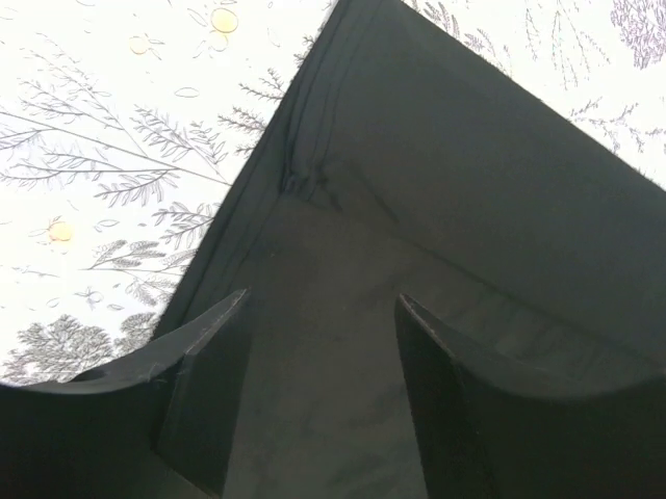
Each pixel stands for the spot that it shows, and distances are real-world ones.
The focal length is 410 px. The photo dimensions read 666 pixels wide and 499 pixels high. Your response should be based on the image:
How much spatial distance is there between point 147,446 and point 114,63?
18.7 centimetres

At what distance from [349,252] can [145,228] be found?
0.11m

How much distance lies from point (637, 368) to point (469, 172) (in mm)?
201

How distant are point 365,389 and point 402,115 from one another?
6.38 inches

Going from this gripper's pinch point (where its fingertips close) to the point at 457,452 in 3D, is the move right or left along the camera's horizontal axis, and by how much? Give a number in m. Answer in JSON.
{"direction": "right", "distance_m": 0.027}

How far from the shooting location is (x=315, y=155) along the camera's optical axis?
21.1 cm

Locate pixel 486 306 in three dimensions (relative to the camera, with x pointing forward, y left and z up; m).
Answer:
(0.256, -0.102, -0.033)

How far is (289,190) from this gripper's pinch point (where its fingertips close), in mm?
84

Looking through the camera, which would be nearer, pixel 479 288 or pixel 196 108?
pixel 196 108

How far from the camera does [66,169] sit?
7.67 inches

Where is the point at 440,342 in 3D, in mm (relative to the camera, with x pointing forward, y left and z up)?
(96, -27, -21)

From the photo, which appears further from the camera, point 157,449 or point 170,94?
point 170,94

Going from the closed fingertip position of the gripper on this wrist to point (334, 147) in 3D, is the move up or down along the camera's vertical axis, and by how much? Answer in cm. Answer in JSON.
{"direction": "up", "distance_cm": 7.4}

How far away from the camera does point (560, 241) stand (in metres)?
0.26

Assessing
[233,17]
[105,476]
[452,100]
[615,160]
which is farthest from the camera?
[615,160]

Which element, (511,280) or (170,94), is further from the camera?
(511,280)

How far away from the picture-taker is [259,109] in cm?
20.7

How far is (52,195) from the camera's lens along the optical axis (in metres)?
0.20

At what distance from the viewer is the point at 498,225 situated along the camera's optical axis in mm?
244

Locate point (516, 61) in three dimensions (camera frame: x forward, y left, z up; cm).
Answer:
(22.9, -10.9, 10.8)

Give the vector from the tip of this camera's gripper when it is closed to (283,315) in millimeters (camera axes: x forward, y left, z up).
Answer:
(82, 22, -17)

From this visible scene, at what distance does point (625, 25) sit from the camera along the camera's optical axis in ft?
0.78

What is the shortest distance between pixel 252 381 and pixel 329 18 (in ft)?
0.66

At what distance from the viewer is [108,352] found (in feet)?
0.71

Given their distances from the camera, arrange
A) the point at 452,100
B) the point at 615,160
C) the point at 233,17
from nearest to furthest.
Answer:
1. the point at 233,17
2. the point at 452,100
3. the point at 615,160

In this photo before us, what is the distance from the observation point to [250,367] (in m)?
0.23

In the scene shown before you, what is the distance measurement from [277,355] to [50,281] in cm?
12.4
